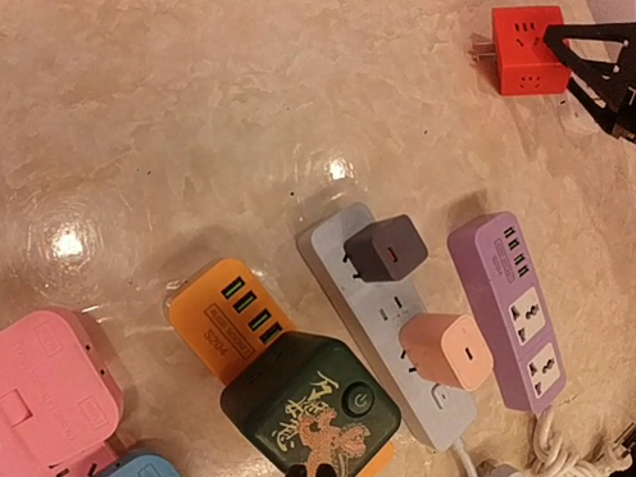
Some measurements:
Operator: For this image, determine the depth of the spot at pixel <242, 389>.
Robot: about 0.195 m
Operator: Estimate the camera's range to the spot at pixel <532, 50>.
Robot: about 0.308 m
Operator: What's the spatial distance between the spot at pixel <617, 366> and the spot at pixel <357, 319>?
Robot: about 0.358 m
